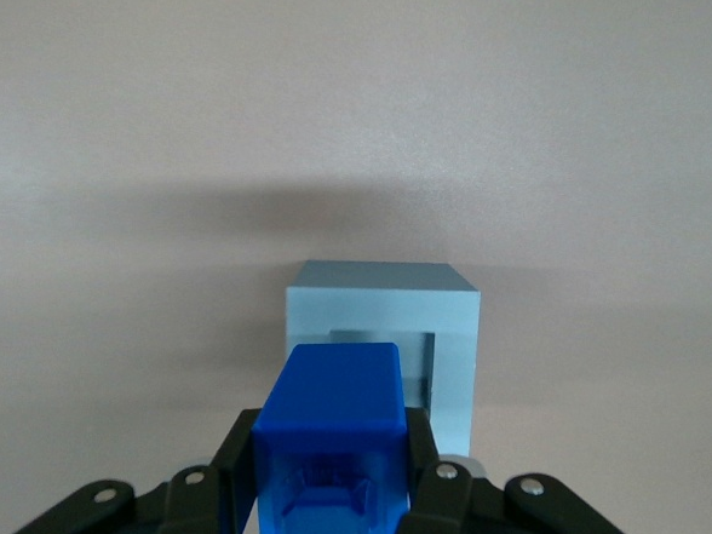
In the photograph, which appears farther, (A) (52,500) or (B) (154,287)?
(A) (52,500)

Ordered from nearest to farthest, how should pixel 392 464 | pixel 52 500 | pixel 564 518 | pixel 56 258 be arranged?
pixel 564 518
pixel 392 464
pixel 56 258
pixel 52 500

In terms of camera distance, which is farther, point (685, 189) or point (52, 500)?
point (52, 500)

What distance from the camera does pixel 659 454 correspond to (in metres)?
0.323

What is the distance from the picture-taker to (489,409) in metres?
0.318

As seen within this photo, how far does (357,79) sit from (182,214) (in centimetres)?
13.8

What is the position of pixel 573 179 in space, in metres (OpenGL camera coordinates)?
(0.138, 0.055, -0.292)

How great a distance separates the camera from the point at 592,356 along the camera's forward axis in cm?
31.1

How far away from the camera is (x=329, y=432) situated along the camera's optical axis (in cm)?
13.7

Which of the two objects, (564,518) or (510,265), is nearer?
(564,518)

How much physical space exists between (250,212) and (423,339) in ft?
0.451

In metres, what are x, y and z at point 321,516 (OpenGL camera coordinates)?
(-0.009, -0.067, -0.126)

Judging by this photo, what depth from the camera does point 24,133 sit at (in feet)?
0.944

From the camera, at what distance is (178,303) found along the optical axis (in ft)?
1.003

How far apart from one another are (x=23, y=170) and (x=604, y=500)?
0.449m

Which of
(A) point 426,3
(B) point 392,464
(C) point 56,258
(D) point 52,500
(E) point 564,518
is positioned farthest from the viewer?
(D) point 52,500

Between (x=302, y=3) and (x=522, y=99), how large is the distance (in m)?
0.146

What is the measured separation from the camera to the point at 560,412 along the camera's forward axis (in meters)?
0.318

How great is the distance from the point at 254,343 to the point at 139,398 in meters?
0.088

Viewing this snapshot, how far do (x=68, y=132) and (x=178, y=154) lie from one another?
69 mm

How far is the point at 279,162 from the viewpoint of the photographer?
290mm

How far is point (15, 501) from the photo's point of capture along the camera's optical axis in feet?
1.080

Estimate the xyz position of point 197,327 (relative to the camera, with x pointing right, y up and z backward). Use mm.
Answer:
(-104, -40, -308)
